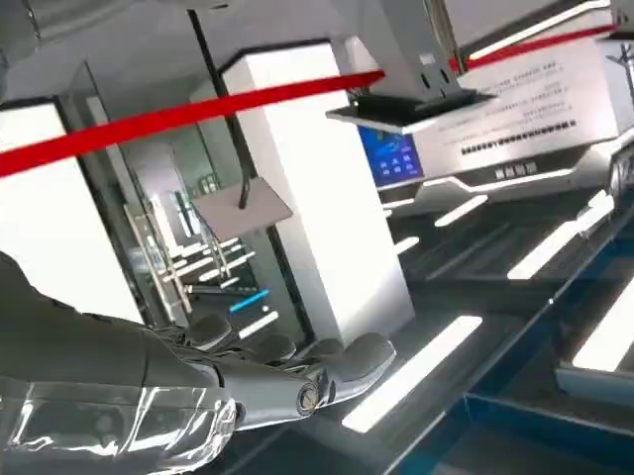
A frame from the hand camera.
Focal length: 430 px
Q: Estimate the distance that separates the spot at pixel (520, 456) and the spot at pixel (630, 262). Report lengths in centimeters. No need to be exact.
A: 203cm
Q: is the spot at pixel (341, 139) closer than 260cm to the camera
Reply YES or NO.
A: NO
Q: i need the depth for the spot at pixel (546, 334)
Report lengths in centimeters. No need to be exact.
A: 288cm
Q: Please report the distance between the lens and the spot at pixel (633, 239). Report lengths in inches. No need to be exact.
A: 137in
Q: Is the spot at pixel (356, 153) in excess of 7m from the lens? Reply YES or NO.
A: NO
